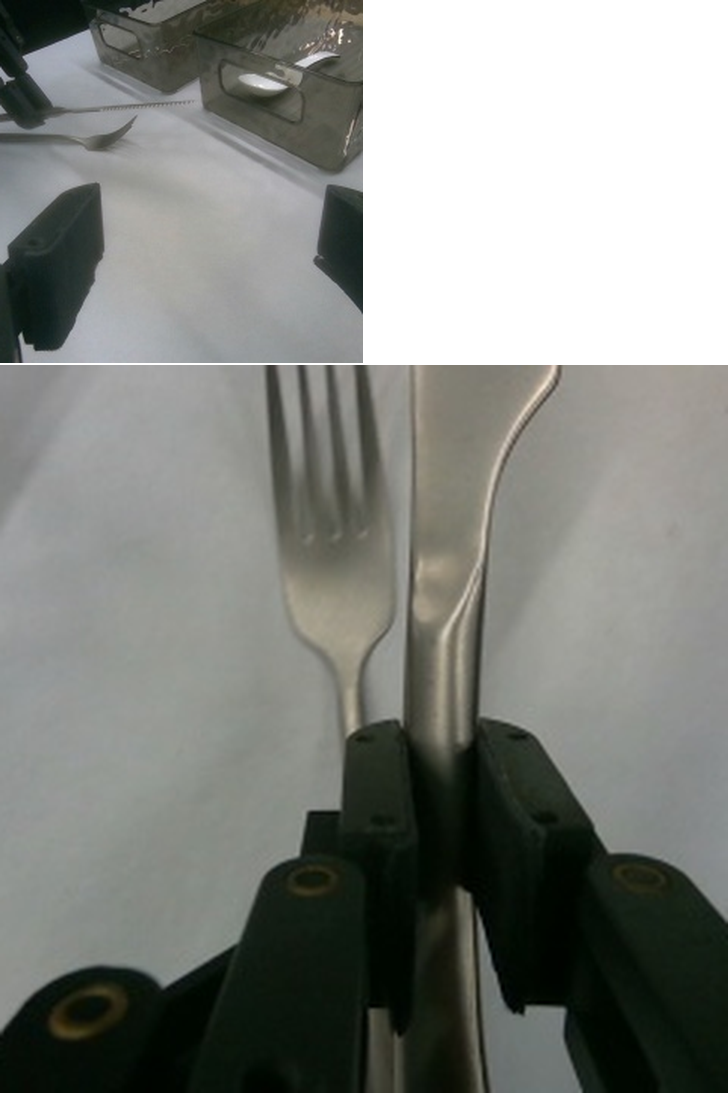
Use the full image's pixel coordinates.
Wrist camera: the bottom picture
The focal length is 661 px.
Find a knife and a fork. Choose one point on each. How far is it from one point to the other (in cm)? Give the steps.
Knife: at (453, 594), depth ≈ 8.9 cm
Fork: at (338, 533), depth ≈ 14.1 cm
Difference across the image ≈ 3.0 cm
Depth difference = 14.1 − 8.9 = 5.2 cm
Straight-line distance = √(difference across the image² + depth difference²) = √(3.0² + 5.2²) = 6.0 cm
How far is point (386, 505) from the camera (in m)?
0.142
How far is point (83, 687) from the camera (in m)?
0.139
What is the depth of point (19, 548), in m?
0.140
